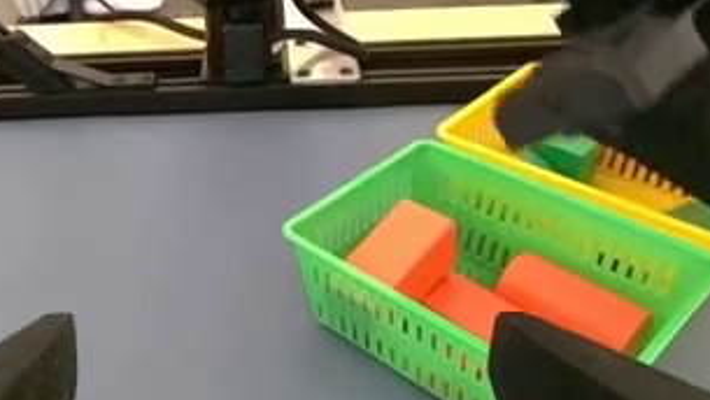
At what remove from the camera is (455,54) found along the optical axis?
57.0 centimetres

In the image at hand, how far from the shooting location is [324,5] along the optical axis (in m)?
0.614

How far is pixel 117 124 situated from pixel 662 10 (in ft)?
1.143

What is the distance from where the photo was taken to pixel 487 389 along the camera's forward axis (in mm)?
294

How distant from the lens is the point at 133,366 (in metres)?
0.324

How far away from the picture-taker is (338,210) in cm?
34.9

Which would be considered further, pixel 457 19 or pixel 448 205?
pixel 457 19

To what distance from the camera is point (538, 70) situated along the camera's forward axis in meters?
0.262

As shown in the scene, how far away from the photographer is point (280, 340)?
1.131 ft

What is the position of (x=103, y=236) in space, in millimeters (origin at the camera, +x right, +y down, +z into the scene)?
(-139, 20, 401)

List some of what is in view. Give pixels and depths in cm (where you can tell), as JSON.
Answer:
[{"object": "red blocks", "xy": [503, 284], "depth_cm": 35.2}, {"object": "green block", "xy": [569, 159]}]

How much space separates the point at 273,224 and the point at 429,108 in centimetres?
16.8

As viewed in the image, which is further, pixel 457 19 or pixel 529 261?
pixel 457 19

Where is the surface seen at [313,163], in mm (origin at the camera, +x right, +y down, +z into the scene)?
(-27, -22, 469)

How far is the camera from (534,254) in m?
0.378

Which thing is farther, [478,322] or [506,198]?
[506,198]

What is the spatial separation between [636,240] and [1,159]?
1.201 ft

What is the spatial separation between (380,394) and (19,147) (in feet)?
0.985
